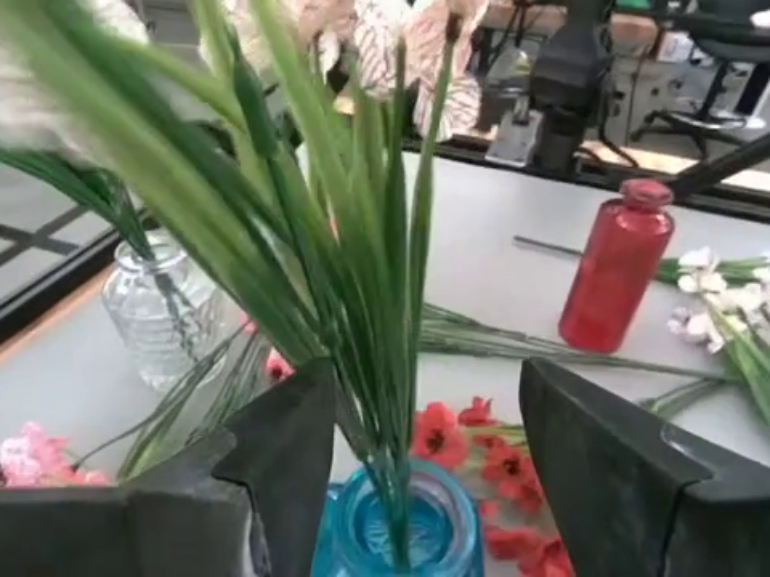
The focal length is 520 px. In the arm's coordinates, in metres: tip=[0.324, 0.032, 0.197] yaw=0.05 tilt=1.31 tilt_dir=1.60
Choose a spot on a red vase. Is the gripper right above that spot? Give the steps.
Red vase: at (634, 226)
Going straight down, the gripper lands at: (394, 562)
Offset right in the picture: about 0.169 m
Offset up in the picture: about 0.240 m
Picture right, in the arm's axes = (cos(yaw), sin(yaw)) = (cos(0.05), sin(0.05)) = (0.999, 0.050)
Picture up, in the arm's axes = (-sin(yaw), cos(yaw)) = (-0.050, 0.999)
Move = offset right * picture right + offset up * picture up = 0.169 * (0.999, 0.050) + 0.240 * (-0.050, 0.999) = (0.157, 0.248) m
Goal = tip + move = (0.324, 0.032) + (0.157, 0.248) = (0.481, 0.280) m
Distance to move = sqrt(0.157^2 + 0.248^2) = 0.294 m
Lined up (within 0.02 m)? 0.294 >= 0.02, so no
